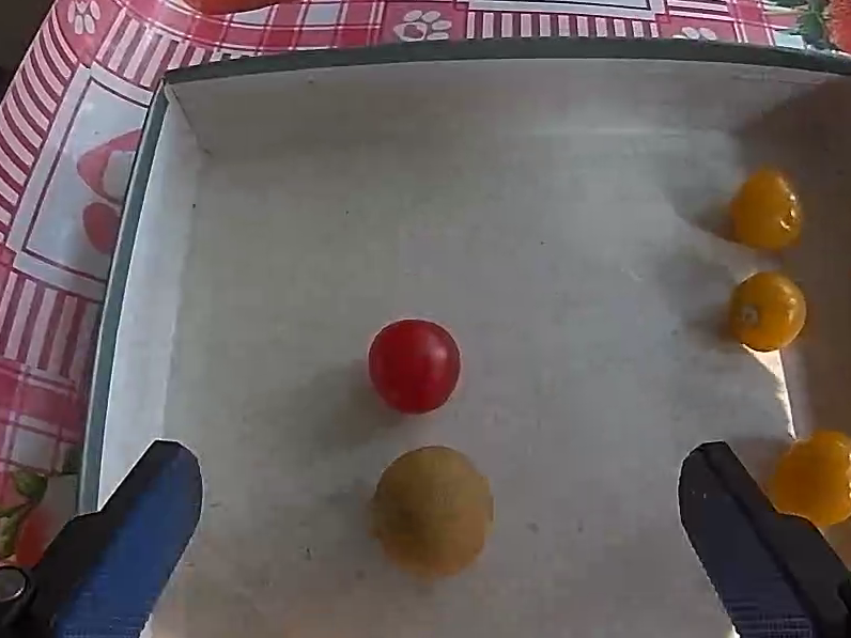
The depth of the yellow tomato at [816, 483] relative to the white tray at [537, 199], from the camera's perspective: closer.
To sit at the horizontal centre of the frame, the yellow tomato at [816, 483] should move left.
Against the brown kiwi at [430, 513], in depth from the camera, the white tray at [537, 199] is farther.
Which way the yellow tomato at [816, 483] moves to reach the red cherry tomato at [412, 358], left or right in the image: left.
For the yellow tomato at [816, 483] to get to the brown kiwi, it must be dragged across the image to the left.
